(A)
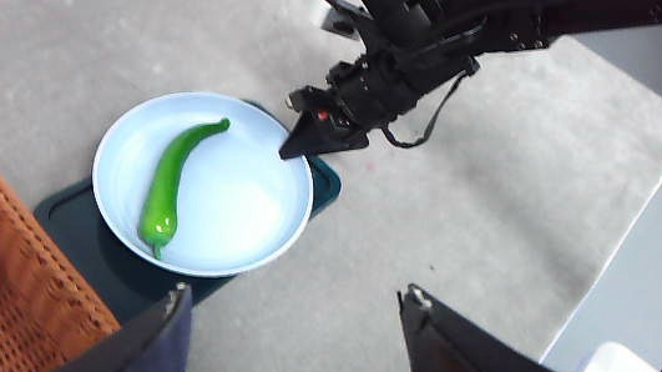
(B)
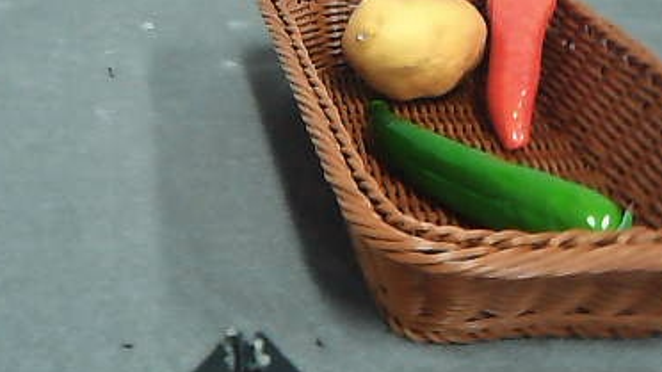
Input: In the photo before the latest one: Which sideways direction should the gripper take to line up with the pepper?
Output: Left
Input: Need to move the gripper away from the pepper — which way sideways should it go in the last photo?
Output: Left
